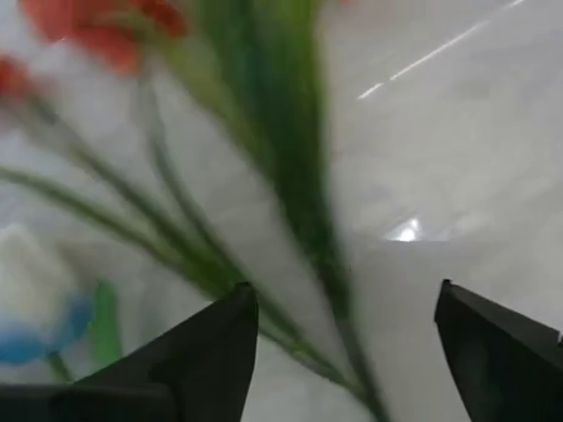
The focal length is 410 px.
Compute the displacement from the fingertips to the white tulip at pixel (14, 303) in the end-effector frame.
Options: right 10.6 cm, down 1.1 cm, forward 1.7 cm | left 10.6 cm, down 1.1 cm, forward 1.7 cm
Answer:
left 10.6 cm, down 1.1 cm, forward 1.7 cm
